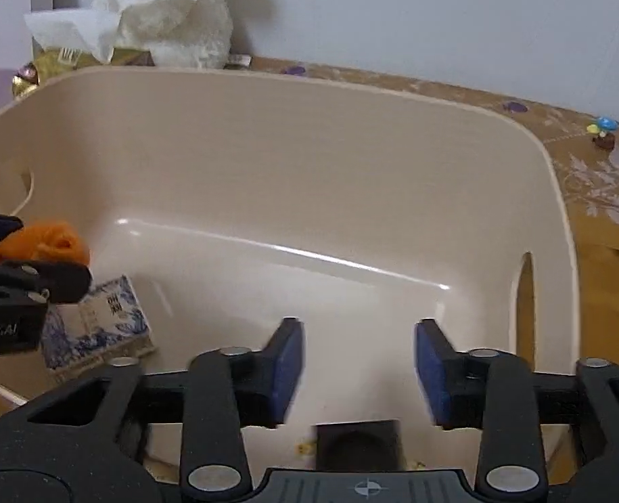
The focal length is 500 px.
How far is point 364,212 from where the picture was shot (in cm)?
29.6

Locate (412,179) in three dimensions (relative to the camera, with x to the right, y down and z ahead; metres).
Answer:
(0.056, -0.040, 0.271)

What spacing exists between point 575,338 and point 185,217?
27.3cm

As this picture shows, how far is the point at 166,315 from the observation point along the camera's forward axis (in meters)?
0.295

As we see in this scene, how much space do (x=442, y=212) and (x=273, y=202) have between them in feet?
0.341

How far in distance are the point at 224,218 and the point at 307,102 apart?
0.107 meters

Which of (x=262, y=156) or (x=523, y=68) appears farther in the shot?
(x=523, y=68)

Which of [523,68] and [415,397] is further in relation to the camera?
[523,68]

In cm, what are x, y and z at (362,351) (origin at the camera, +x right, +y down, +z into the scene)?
(2.9, 5.5, 27.3)

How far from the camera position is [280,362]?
0.106 m

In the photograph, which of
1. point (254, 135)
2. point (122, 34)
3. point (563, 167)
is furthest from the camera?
point (122, 34)

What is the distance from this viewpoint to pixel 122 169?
1.084ft

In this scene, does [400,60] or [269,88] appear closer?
[269,88]

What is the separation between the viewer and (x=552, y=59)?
463mm

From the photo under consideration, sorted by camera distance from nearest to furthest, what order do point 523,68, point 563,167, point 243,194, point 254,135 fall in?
point 254,135, point 243,194, point 563,167, point 523,68

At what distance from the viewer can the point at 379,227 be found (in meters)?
0.300

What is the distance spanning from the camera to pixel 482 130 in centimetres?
23.6

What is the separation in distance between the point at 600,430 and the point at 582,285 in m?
0.277

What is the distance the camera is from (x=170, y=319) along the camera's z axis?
294 mm

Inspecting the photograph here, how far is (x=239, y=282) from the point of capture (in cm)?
31.3

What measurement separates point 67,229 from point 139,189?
0.384 ft

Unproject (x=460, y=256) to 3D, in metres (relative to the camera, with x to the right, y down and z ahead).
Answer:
(0.087, 0.004, 0.285)

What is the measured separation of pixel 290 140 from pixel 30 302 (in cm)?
17.3
